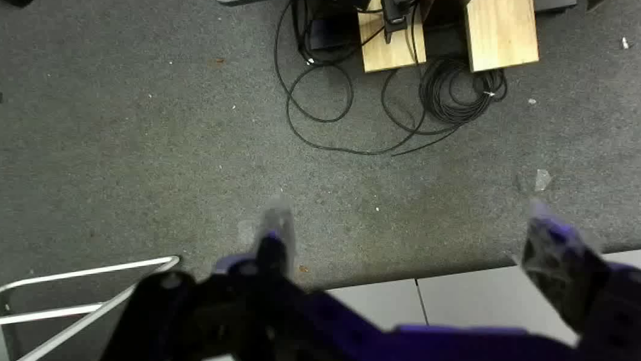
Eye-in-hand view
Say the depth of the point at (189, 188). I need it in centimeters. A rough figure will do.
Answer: Roughly 139 cm.
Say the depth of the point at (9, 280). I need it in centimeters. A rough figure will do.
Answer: Roughly 150 cm.
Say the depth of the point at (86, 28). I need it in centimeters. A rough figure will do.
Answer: Roughly 139 cm.
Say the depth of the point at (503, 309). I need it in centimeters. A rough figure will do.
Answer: Roughly 97 cm.
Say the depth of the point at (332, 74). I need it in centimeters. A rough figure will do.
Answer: Roughly 131 cm.
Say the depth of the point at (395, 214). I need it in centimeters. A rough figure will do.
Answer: Roughly 132 cm.
